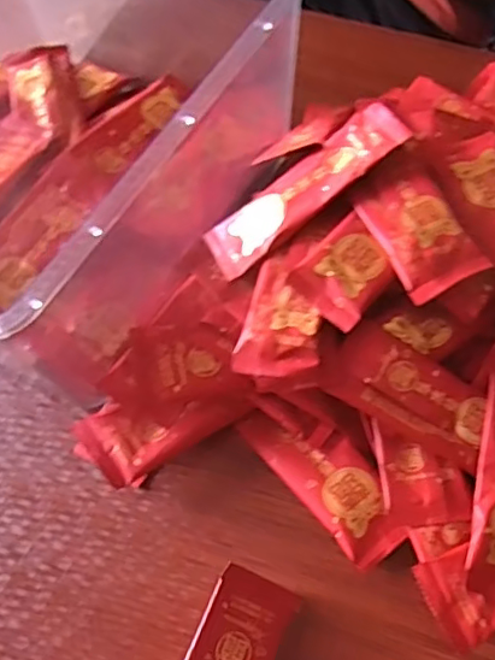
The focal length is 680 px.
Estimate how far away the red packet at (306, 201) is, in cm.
41.6
